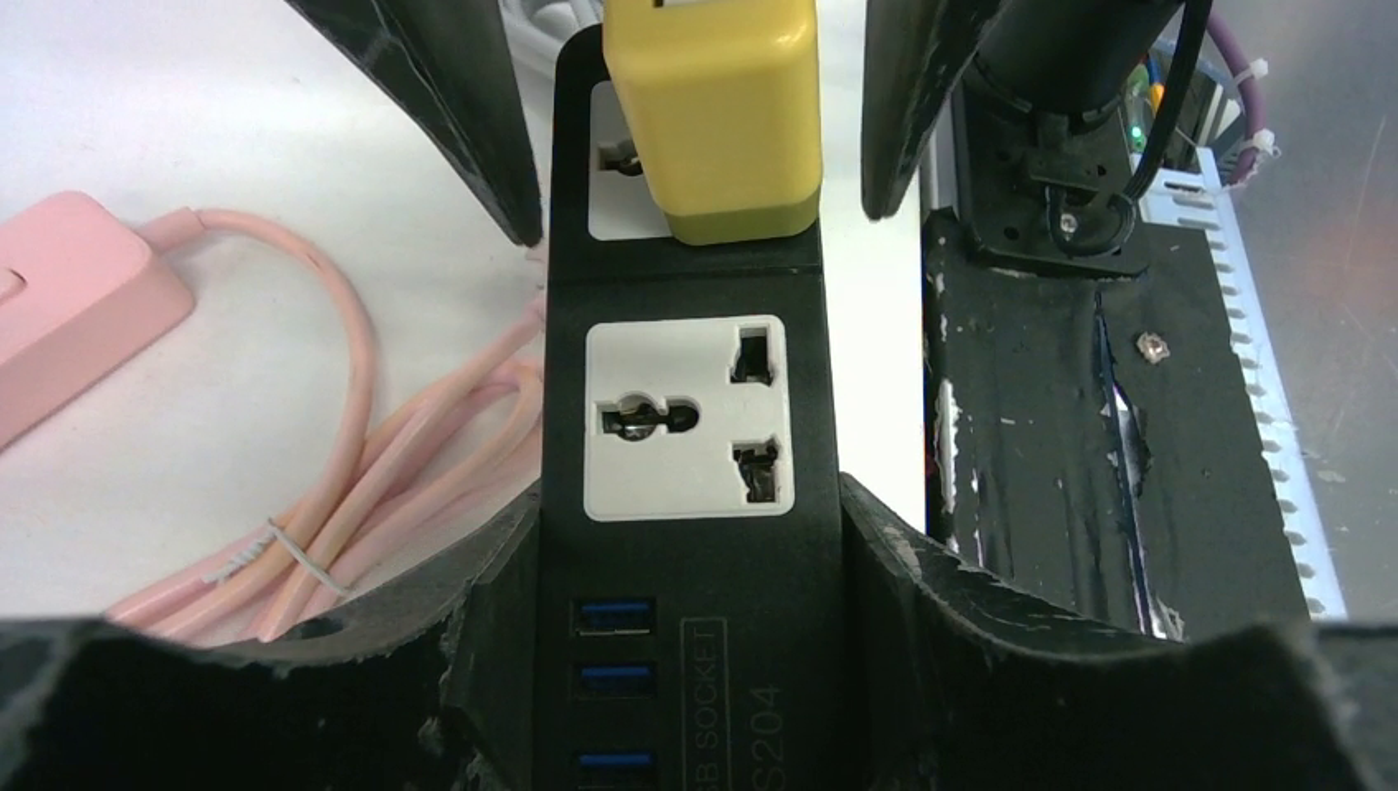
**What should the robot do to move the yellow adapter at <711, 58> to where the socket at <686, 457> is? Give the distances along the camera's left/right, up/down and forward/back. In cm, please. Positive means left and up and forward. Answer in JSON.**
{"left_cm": 0.4, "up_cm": -4.9, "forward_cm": 3.3}

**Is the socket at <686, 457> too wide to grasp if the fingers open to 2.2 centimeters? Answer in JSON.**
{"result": true}

